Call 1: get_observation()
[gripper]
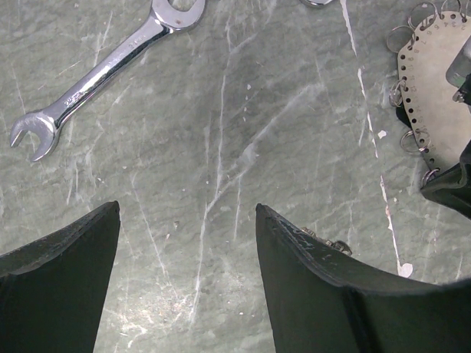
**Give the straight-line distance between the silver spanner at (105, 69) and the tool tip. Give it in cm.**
21.1 centimetres, roughly.

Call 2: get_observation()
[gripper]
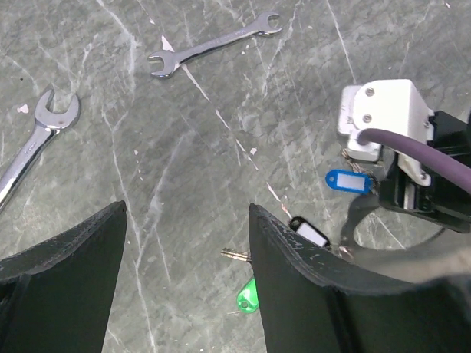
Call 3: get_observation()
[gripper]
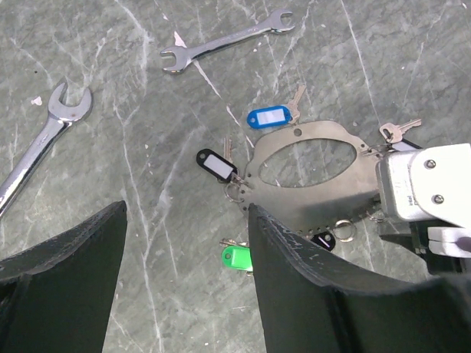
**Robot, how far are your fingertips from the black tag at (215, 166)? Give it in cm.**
Approximately 20.8 centimetres.

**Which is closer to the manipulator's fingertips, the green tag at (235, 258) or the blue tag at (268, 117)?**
Should be the green tag.

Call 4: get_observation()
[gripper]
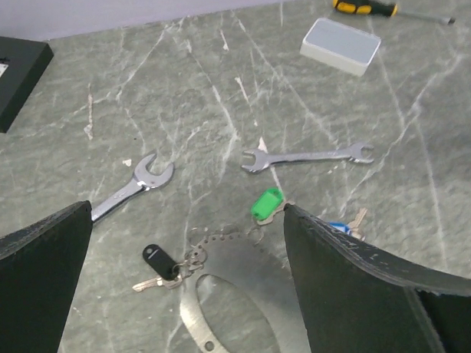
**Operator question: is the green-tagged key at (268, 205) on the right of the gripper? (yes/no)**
Yes.

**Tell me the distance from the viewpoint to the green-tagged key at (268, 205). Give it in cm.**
Around 39.4 centimetres.

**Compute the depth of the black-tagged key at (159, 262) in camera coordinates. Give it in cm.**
Depth: 36.5 centimetres.

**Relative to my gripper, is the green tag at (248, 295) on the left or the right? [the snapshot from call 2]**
For the green tag at (248, 295), it's right.

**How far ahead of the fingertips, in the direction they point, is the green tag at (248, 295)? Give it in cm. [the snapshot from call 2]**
About 3.1 centimetres along the axis.

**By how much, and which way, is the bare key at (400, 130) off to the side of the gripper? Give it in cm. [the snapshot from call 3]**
Estimate: 23.2 centimetres to the right.

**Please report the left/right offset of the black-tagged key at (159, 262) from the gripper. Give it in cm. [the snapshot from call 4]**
Should be 3.9 centimetres to the left.

